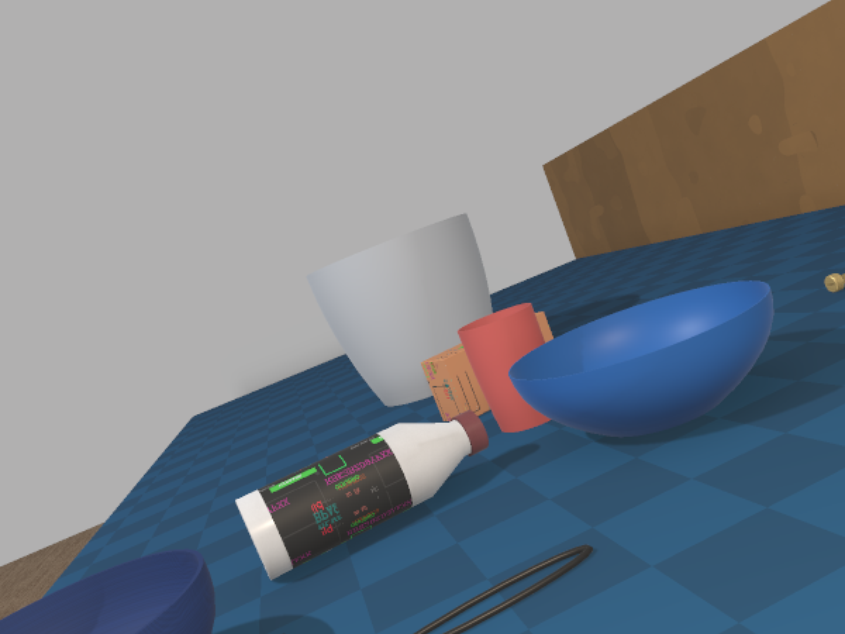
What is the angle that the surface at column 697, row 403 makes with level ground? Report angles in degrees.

40 degrees

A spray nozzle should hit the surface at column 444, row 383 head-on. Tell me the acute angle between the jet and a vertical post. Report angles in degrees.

89 degrees

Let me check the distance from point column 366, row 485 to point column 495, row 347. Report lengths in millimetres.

159 millimeters

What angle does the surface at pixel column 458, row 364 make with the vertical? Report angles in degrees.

0 degrees

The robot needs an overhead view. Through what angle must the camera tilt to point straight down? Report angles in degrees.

86 degrees

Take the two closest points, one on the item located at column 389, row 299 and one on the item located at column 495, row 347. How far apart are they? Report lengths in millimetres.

217 millimeters

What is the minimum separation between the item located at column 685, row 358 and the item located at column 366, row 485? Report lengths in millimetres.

33 millimeters

